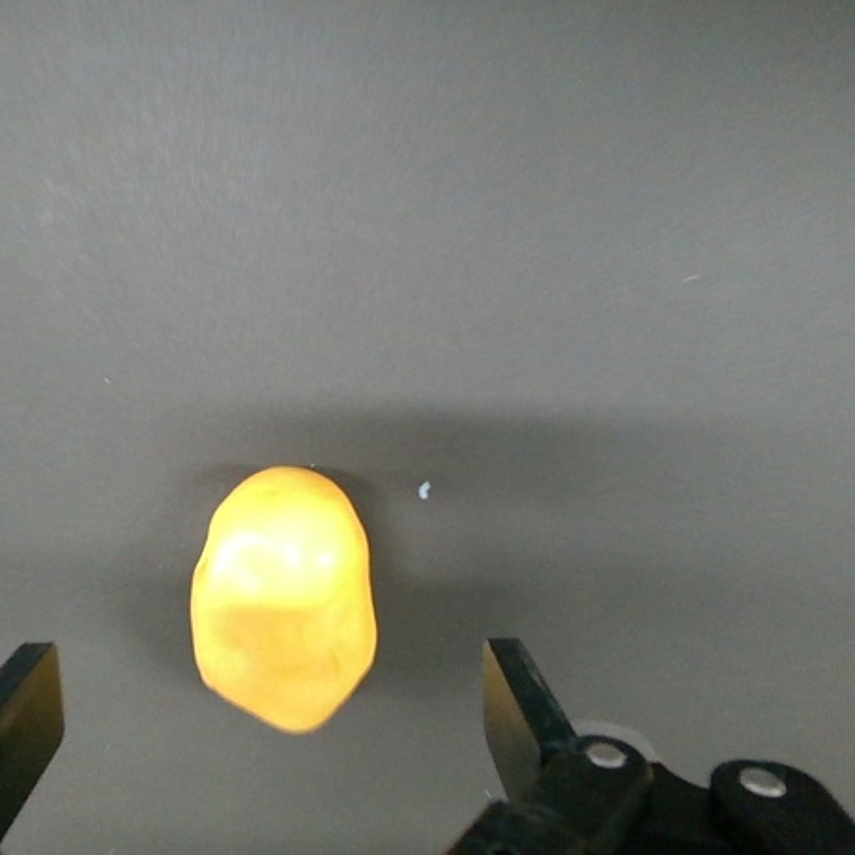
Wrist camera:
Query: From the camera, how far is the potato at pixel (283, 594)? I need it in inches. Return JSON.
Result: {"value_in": 9.0}
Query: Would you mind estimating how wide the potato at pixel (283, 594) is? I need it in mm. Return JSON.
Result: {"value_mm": 60}
